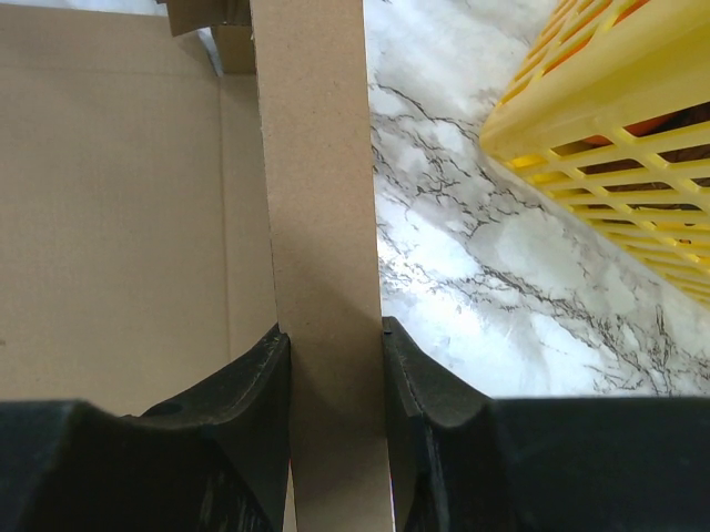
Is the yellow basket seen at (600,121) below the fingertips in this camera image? no
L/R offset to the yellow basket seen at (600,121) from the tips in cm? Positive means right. 8.4
